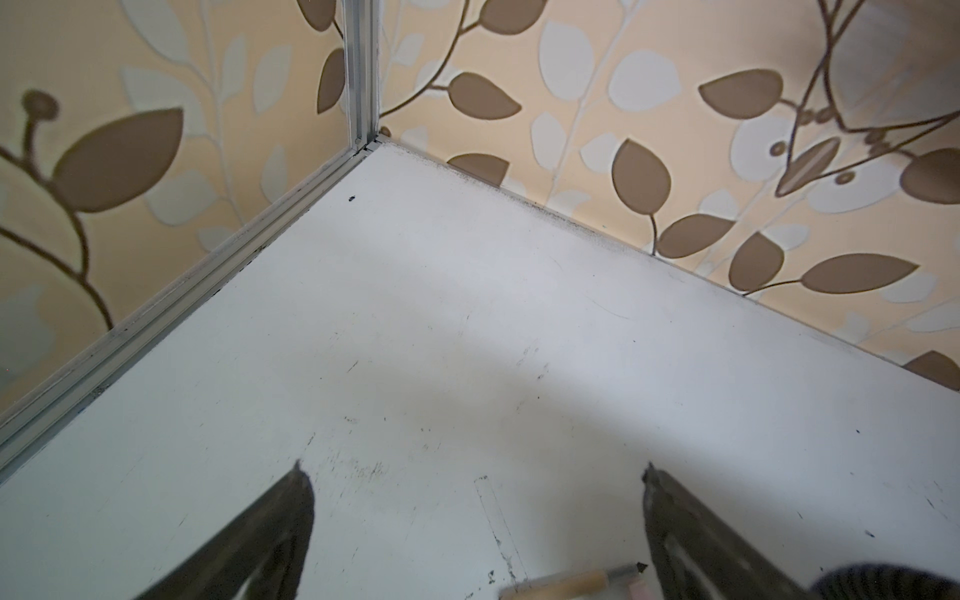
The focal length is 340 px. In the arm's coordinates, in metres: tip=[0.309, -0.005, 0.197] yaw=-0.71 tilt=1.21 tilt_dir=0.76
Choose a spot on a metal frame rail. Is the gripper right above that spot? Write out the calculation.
Metal frame rail: at (156, 307)
Where the gripper would land: (401, 567)
Offset right in the image ≈ -0.267 m
Offset up in the image ≈ 0.195 m
Image right, in the arm's axes = (cos(yaw), sin(yaw)) = (cos(-0.71), sin(-0.71)) = (0.758, -0.652)
Image up, in the arm's axes = (-sin(yaw), cos(yaw)) = (0.652, 0.758)
Move = offset right × image right + offset up × image up = -0.267 × (0.758, -0.652) + 0.195 × (0.652, 0.758) = (-0.075, 0.322) m
Target = tip + move = (0.309, -0.005) + (-0.075, 0.322) = (0.234, 0.317) m
Distance to move = √((-0.075)² + 0.322²) = 0.331 m
Lined up (within 0.02 m)? 0.331 ≥ 0.02, so no
